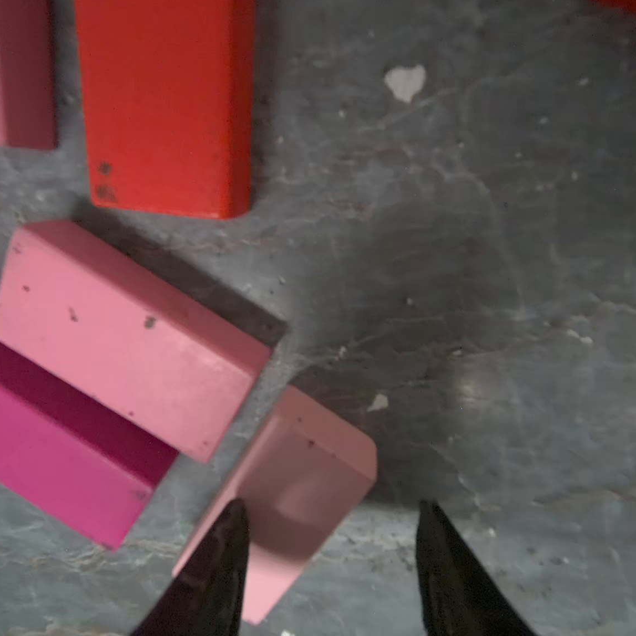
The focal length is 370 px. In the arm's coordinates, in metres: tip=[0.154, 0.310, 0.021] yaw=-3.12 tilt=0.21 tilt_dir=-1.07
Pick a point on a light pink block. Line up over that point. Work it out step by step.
Light pink block: pixel (309, 477)
Going straight down, the gripper lands at: (341, 508)
Gap right in the image ≈ -0.008 m
Gap up in the image ≈ 0.008 m
Image right, in the arm's axes = (cos(yaw), sin(yaw)) = (cos(-3.12), sin(-3.12)) = (-1.000, -0.022)
Image up, in the arm's axes = (-sin(yaw), cos(yaw)) = (0.022, -1.000)
Move = gap right × image right + gap up × image up = -0.008 × (-1.000, -0.022) + 0.008 × (0.022, -1.000) = (0.008, -0.008) m
Goal = tip + move = (0.154, 0.310) + (0.008, -0.008) = (0.162, 0.302) m
Length of the move = √(0.008² + (-0.008)²) = 0.011 m
Lined up before moving (within 0.02 m)? 0.011 < 0.02, so yes
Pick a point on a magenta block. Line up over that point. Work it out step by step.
Magenta block: pixel (45, 442)
Going straight down, the gripper lands at: (341, 508)
Gap right in the image ≈ -0.080 m
Gap up in the image ≈ 0.013 m
Image right, in the arm's axes = (cos(yaw), sin(yaw)) = (cos(-3.12), sin(-3.12)) = (-1.000, -0.022)
Image up, in the arm's axes = (-sin(yaw), cos(yaw)) = (0.022, -1.000)
Move = gap right × image right + gap up × image up = -0.080 × (-1.000, -0.022) + 0.013 × (0.022, -1.000) = (0.080, -0.011) m
Goal = tip + move = (0.154, 0.310) + (0.080, -0.011) = (0.234, 0.299) m
Length of the move = √(0.080² + (-0.011)²) = 0.081 m
Lined up before moving (within 0.02 m)? 0.081 ≥ 0.02, so no
